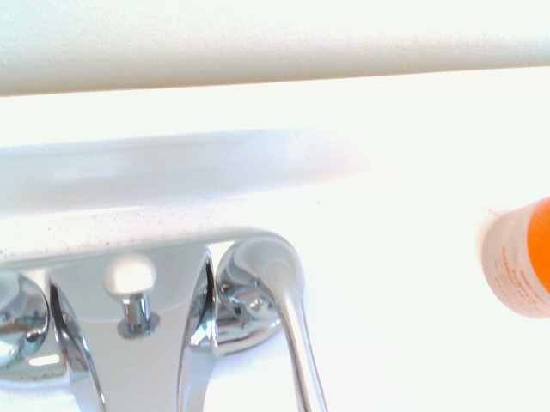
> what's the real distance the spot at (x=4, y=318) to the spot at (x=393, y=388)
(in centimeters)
I get 16.7 cm.
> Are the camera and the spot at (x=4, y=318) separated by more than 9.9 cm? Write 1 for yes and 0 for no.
1
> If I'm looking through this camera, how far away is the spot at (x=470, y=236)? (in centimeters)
Roughly 27.3 cm.
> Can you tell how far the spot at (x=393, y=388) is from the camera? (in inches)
The spot at (x=393, y=388) sits about 9.6 in away.
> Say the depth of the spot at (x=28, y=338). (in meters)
Depth: 0.200 m.
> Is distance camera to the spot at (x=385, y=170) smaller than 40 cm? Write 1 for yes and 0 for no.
1
